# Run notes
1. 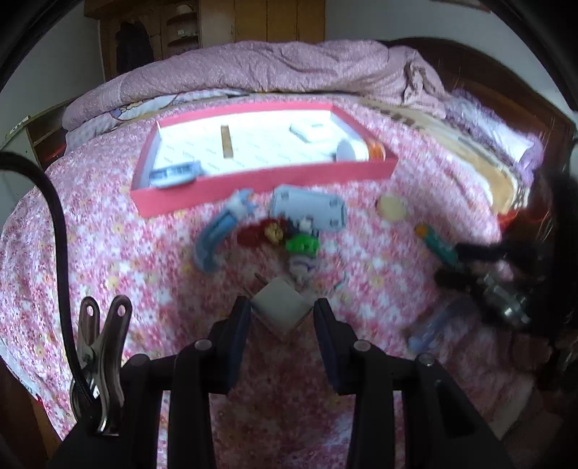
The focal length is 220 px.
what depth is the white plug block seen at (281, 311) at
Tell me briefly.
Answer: Somewhere near 123mm.
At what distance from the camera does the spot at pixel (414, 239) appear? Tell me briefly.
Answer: 191mm from the camera.
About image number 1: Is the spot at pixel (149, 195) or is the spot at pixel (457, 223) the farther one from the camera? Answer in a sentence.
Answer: The spot at pixel (457, 223) is more distant.
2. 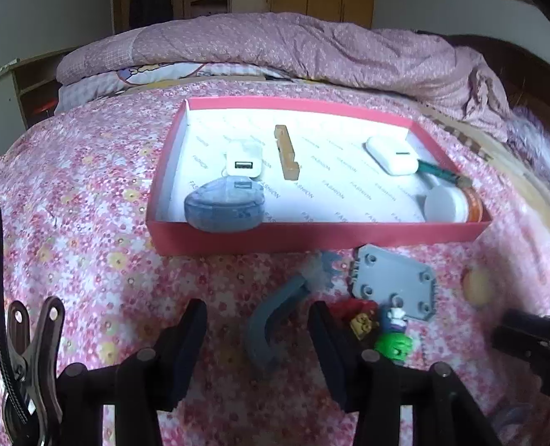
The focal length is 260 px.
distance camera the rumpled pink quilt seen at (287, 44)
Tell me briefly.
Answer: Somewhere near 632mm.
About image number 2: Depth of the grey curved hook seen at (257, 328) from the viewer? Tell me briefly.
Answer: Looks like 115mm.
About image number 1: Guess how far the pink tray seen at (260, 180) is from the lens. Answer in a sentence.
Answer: I'd say 190mm.
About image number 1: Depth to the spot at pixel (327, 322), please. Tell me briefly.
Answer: Looks like 93mm.
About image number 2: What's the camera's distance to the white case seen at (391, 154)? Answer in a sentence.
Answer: I'd say 226mm.
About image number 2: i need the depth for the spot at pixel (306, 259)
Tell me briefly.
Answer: About 160mm from the camera.
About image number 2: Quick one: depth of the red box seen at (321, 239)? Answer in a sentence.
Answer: That's 153mm.
